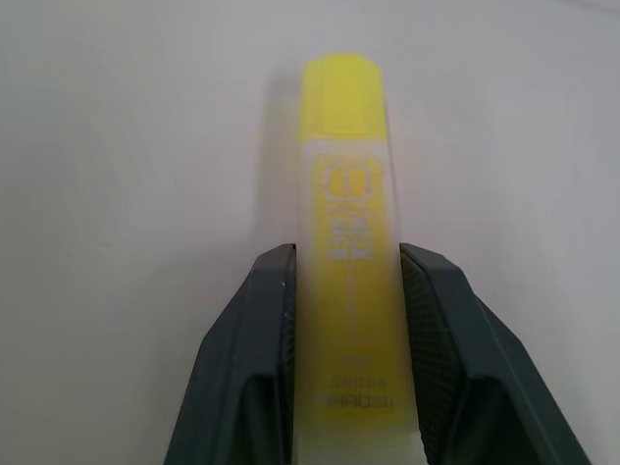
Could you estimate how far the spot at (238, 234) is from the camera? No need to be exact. Approximately 4 inches.
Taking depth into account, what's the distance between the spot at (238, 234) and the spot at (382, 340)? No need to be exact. About 2 inches, straight-line.
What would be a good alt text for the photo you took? A yellow highlighter-like object with white printing sits between two dark gripper fingers against a plain pale background.
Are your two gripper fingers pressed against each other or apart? My two gripper fingers are apart.
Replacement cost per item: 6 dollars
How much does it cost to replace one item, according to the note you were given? Replacing one item costs 6 dollars.
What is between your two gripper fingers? a yellow highlighter-like object
